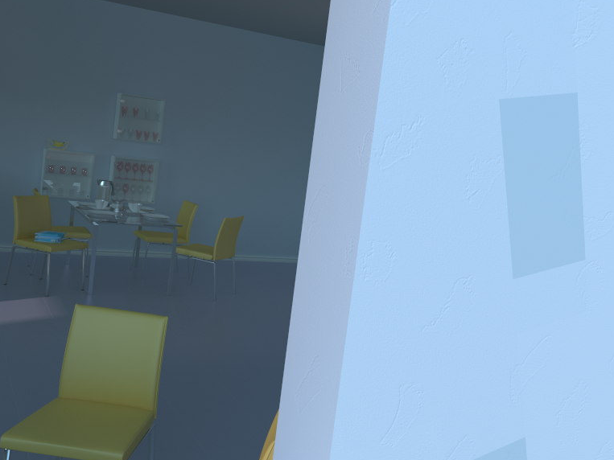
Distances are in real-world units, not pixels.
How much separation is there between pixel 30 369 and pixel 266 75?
15.4 feet

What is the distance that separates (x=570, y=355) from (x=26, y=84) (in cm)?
644

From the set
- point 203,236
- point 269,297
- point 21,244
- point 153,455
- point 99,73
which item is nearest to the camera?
point 153,455

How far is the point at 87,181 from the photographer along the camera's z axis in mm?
6989

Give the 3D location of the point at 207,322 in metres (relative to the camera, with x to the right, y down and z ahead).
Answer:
(-0.73, 0.68, 5.26)

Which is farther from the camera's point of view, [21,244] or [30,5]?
[30,5]

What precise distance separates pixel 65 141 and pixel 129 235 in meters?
1.14

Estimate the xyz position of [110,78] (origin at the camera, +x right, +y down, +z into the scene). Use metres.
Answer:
(-1.93, -1.50, 7.08)

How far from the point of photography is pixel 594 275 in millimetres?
1361

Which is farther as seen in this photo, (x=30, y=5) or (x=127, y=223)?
(x=30, y=5)

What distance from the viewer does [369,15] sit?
44.1 inches

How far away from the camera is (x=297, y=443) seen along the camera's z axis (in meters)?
1.26

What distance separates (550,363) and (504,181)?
379 mm

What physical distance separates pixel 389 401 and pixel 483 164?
43 centimetres

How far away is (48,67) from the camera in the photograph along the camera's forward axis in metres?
6.82

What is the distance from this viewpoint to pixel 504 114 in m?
1.20

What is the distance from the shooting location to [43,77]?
22.3ft

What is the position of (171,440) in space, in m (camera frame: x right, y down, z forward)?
(-0.60, 0.94, 3.24)

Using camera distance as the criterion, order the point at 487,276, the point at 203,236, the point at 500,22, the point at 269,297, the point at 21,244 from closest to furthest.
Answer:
the point at 500,22, the point at 487,276, the point at 21,244, the point at 269,297, the point at 203,236

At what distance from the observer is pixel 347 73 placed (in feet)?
3.85

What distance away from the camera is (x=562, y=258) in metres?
1.31

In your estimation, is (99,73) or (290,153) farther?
(290,153)

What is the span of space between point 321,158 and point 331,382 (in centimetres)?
38
